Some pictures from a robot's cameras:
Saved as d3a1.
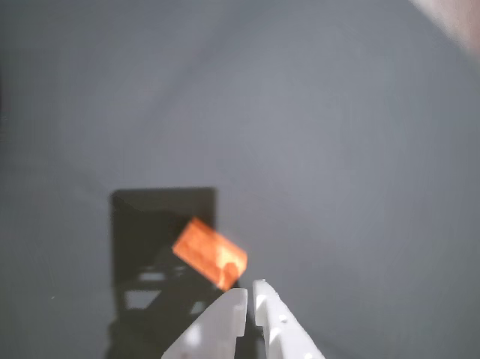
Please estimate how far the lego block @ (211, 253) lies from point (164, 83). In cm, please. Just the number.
8.9
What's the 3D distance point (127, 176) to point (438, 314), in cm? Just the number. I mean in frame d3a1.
16.7
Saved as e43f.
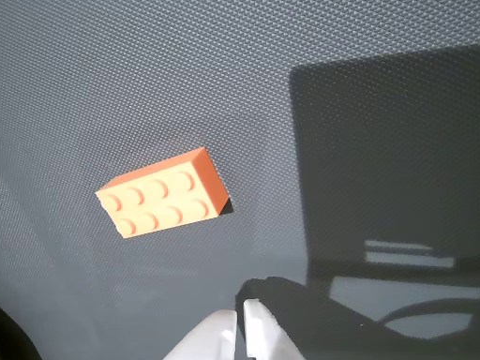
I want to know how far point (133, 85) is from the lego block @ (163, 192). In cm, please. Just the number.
3.0
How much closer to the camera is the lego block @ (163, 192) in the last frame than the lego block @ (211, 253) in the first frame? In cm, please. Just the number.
4.9
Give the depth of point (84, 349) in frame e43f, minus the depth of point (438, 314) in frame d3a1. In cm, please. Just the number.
2.4
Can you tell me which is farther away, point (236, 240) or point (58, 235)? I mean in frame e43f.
point (58, 235)
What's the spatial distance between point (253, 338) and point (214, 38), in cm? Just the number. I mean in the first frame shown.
15.1
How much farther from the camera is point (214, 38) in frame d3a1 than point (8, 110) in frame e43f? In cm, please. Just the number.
2.5
